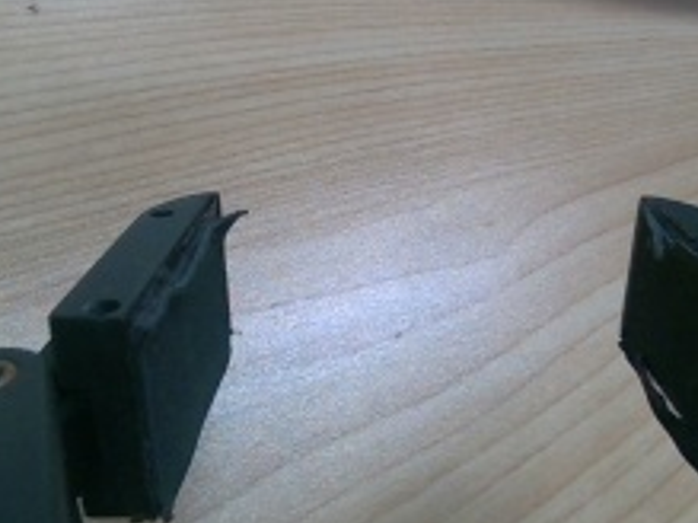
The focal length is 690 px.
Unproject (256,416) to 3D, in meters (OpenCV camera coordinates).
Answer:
(-0.016, 0.027, 0.122)

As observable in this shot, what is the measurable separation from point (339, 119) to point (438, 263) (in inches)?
1.63

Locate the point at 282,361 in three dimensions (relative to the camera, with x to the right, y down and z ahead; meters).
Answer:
(-0.012, 0.018, 0.128)

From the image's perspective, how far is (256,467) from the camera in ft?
0.385

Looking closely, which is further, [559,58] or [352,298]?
[559,58]

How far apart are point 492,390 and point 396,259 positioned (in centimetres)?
3.3

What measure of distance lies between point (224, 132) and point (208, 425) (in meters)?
0.063

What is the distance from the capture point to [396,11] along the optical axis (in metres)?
0.187

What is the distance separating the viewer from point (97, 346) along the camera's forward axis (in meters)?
0.072

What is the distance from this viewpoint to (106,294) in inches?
2.96

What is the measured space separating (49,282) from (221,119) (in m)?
0.051

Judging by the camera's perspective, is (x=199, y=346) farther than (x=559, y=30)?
No

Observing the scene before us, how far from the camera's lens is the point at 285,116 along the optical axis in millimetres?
157

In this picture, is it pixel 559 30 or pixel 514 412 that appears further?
pixel 559 30

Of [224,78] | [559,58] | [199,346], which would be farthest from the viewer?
[559,58]

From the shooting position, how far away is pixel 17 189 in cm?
12.9

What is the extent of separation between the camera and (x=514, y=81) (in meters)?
0.188

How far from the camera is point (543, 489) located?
0.131 meters

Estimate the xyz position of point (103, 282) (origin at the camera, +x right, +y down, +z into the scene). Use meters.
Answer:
(-0.027, 0.002, 0.078)

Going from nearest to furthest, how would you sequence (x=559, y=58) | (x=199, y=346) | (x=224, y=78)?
1. (x=199, y=346)
2. (x=224, y=78)
3. (x=559, y=58)

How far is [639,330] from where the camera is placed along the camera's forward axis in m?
0.100

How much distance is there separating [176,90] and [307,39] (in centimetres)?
3.8
